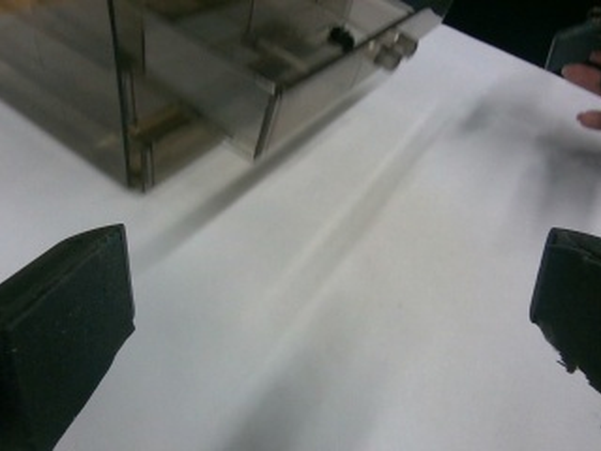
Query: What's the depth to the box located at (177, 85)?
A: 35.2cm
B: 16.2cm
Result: B
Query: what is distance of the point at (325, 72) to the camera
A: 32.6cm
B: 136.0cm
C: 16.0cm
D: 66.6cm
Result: C
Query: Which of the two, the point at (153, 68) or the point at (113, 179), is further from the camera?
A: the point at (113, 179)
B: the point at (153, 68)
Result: A
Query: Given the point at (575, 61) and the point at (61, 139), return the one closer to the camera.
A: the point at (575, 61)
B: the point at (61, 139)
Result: B
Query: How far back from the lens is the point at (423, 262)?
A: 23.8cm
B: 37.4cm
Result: A
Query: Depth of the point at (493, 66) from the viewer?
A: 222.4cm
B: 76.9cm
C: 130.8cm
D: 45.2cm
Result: D
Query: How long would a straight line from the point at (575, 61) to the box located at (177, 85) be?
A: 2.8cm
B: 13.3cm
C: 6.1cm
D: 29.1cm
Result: D
